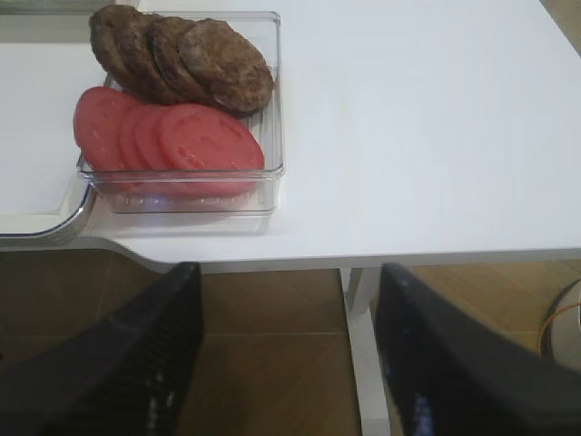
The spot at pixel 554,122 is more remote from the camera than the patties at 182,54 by 5.4 cm.
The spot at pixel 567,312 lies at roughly 101.5 cm from the camera.
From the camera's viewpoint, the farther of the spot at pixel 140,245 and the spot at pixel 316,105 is the spot at pixel 316,105.
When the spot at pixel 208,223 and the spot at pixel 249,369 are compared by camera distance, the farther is the spot at pixel 249,369.
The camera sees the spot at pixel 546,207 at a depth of 33.2 cm.
